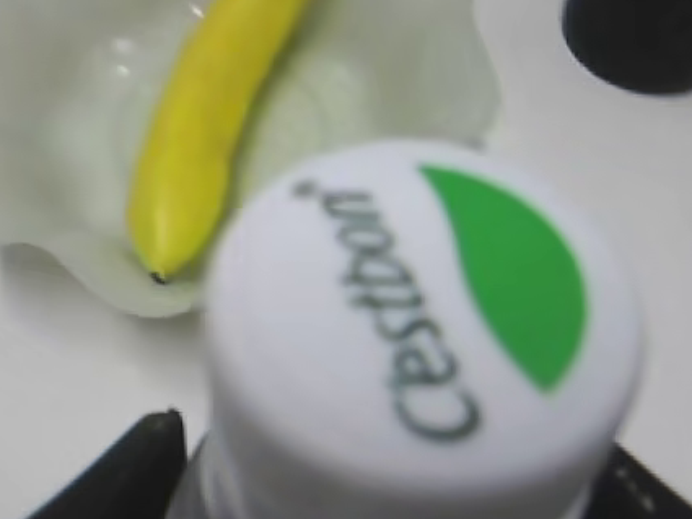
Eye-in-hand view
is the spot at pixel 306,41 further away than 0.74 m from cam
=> No
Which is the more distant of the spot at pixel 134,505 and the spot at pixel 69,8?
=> Farther: the spot at pixel 69,8
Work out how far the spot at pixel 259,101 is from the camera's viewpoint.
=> I'd say 0.348 m.
